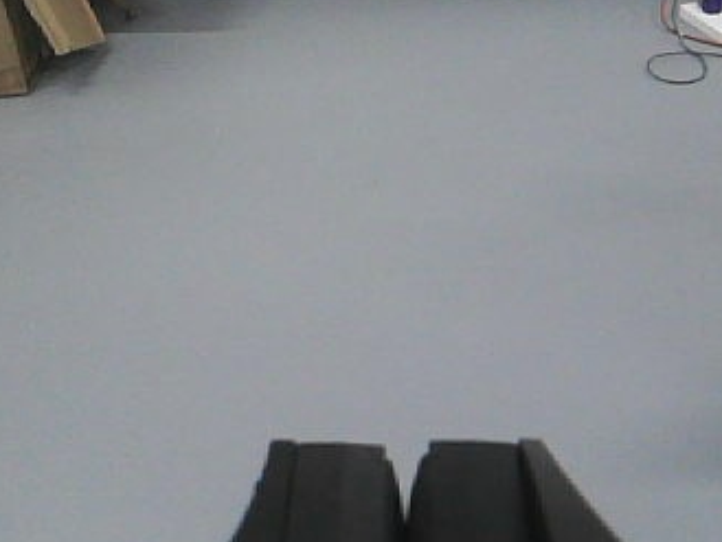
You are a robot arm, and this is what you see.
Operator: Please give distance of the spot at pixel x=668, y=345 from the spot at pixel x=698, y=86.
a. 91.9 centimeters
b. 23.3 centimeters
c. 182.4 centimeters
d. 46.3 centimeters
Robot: a.
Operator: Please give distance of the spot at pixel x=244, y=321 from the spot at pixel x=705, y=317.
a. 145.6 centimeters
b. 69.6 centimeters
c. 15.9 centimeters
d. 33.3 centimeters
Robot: b.
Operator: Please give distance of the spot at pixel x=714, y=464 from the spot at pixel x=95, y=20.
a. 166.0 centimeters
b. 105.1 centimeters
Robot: a.
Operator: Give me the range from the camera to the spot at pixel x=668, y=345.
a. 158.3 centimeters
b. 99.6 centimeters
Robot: a.
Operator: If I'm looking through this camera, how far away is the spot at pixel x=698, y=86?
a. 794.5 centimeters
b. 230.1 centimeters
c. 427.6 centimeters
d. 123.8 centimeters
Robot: b.
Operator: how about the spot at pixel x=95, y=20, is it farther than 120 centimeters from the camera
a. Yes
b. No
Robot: a.
